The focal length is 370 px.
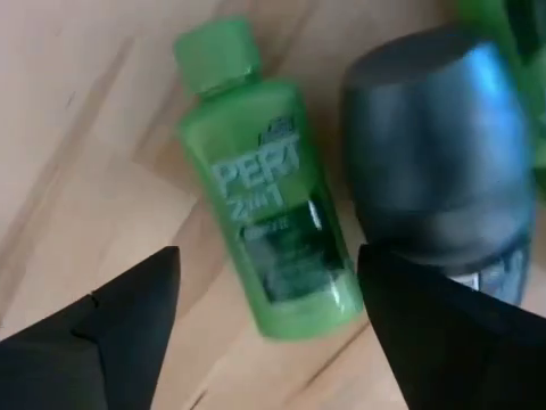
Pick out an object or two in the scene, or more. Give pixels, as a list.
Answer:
- green bottle (272, 228)

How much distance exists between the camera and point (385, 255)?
99 mm

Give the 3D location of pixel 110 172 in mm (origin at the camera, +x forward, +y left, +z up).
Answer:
(121, 55, 11)

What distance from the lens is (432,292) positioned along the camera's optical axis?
78mm

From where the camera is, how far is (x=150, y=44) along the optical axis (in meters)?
0.107

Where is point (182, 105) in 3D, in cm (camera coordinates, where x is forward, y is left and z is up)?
(11.3, 2.8, 3.1)

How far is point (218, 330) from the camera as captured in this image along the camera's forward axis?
0.141 metres

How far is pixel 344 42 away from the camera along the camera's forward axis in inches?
4.30

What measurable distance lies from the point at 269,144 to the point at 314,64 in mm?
32

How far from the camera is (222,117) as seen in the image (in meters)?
0.096

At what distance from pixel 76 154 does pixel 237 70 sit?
2.44 inches

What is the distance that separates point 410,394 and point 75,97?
124 millimetres

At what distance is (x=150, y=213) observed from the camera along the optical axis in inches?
4.95

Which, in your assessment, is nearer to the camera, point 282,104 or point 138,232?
point 282,104

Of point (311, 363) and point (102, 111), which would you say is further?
point (311, 363)

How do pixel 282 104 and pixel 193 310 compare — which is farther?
pixel 193 310

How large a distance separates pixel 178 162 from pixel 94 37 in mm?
45

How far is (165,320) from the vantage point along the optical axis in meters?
0.088
